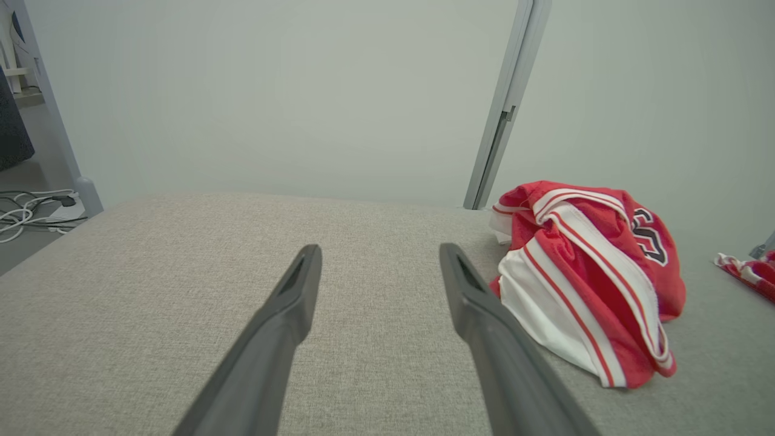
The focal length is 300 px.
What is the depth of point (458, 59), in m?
0.614
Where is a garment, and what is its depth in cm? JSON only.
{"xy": [593, 273], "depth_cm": 23.2}
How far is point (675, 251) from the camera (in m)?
0.265
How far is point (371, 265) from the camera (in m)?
0.309
